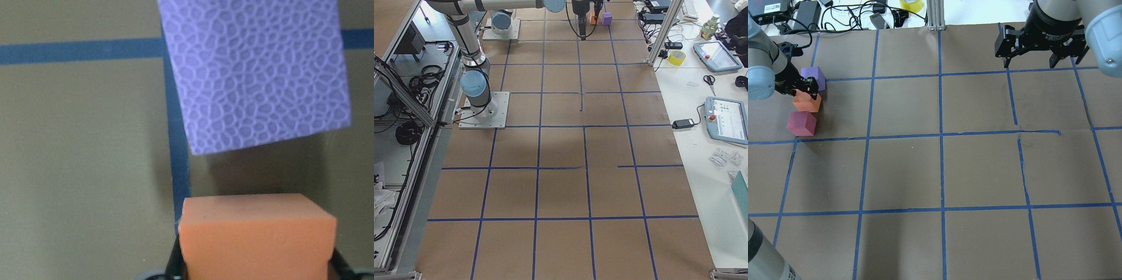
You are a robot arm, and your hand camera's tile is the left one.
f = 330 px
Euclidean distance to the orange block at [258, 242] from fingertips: 0.03 metres
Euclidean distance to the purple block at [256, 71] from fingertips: 0.09 metres
